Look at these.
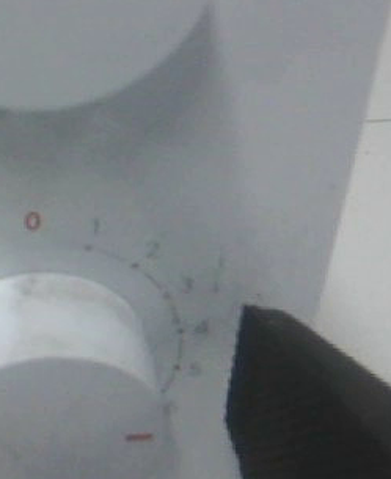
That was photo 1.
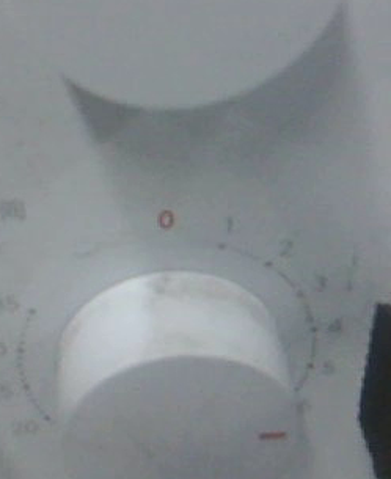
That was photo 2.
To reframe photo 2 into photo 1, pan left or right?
Right.
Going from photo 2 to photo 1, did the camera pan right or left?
Right.
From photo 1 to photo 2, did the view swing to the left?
Yes.
